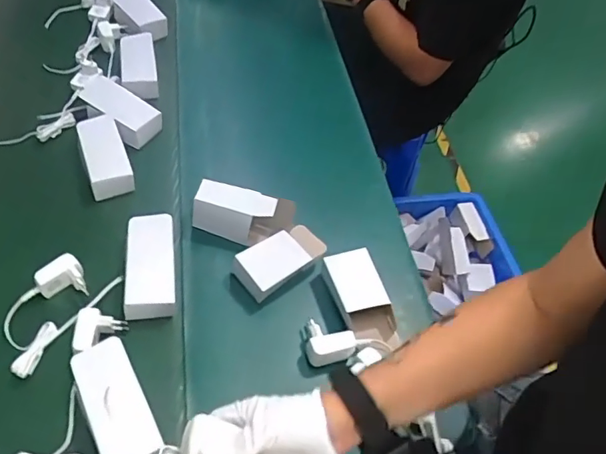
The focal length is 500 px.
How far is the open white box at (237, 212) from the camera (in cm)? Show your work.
Edges: (193, 200), (291, 226)
Physical size ≈ 15.0 cm
Size in pixels = √((291 − 193)² + (226 − 200)²) = 101 px
Distance from the camera = focal length × physical size / size in pixels = 500 × 15.0 / 101 = 74.3 cm
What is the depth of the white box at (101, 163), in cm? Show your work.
Edges: (93, 118), (117, 196)
Physical size ≈ 13.3 cm
Size in pixels = √((117 − 93)² + (196 − 118)²) = 82 px
Distance from the camera = focal length × physical size / size in pixels = 500 × 13.3 / 82 = 81.1 cm
